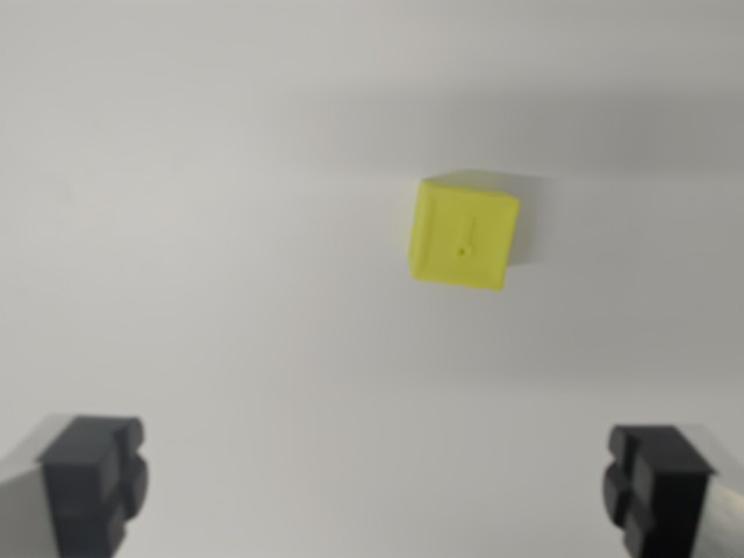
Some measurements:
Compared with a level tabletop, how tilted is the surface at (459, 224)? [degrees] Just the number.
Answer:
3
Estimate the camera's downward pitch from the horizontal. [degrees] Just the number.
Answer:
75
